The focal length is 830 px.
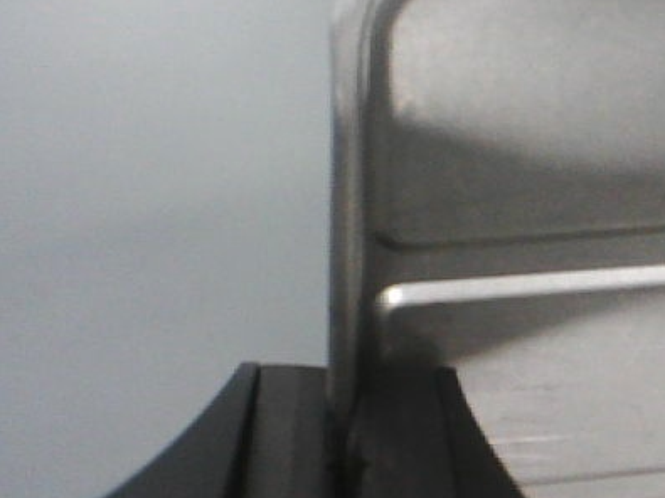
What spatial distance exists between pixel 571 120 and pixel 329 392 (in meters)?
0.056

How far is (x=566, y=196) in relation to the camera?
132mm

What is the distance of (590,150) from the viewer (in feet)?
0.427

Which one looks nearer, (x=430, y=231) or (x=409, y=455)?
(x=409, y=455)

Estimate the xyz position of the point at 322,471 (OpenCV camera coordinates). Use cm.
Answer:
(-0.1, 2.6, 9.7)

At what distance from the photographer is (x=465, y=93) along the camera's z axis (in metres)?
0.118

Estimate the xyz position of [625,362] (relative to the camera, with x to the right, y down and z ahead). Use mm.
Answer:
(49, 19, 142)

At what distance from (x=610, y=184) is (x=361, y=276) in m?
0.044

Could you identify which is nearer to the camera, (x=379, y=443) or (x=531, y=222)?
(x=379, y=443)

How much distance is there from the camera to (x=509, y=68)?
0.118 metres

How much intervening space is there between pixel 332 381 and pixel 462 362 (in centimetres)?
3.3

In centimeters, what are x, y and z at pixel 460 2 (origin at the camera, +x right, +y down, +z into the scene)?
(1.7, -3.3, 11.4)

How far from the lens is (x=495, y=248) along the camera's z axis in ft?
0.429

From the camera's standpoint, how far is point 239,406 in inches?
4.16

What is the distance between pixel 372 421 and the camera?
3.98 inches

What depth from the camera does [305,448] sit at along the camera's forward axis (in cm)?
10.0

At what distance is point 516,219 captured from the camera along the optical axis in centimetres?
13.2

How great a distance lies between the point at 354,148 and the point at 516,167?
2.9 cm

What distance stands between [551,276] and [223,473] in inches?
2.67

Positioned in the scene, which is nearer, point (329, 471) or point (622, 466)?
point (329, 471)
